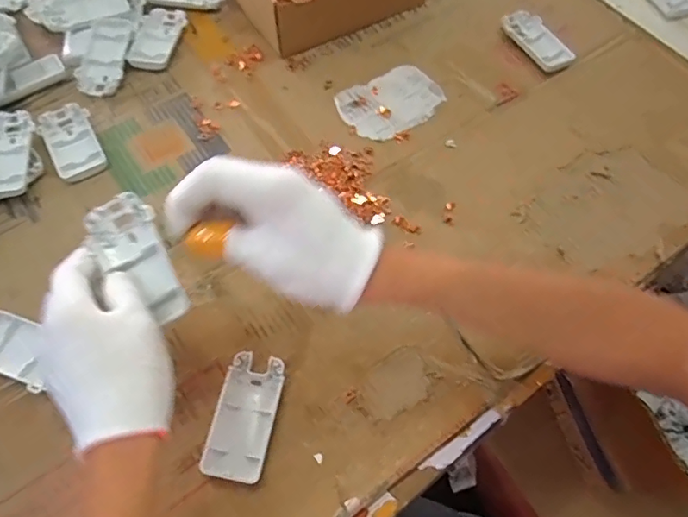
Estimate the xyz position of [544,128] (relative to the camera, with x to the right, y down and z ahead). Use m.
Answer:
(0.215, -0.140, 0.551)

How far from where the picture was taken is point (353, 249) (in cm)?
31.6

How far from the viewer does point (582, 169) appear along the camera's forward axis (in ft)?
1.757

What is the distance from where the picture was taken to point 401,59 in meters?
0.597

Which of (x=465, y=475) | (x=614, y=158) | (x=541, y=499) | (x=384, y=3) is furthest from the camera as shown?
(x=541, y=499)

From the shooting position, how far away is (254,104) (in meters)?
0.559

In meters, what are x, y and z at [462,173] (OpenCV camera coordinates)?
(0.121, -0.086, 0.523)

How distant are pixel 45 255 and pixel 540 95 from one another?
0.532m

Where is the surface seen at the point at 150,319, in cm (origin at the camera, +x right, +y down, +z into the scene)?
(-11.9, 3.8, 31.8)

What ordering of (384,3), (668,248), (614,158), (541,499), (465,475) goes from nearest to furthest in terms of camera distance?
(465,475), (668,248), (614,158), (384,3), (541,499)

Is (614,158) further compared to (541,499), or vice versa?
(541,499)

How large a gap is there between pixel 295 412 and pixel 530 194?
1.018 feet

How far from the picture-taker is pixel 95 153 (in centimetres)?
51.2

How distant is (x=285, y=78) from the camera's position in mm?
576

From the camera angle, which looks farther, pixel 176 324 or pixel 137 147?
pixel 137 147

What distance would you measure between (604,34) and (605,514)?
0.641 metres

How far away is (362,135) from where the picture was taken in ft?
1.787

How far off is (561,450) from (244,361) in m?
0.587

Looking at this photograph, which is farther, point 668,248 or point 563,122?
point 563,122

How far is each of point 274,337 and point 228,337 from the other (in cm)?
4.0

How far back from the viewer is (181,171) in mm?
516

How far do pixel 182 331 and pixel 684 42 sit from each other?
64.5cm

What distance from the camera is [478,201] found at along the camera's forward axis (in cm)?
50.9
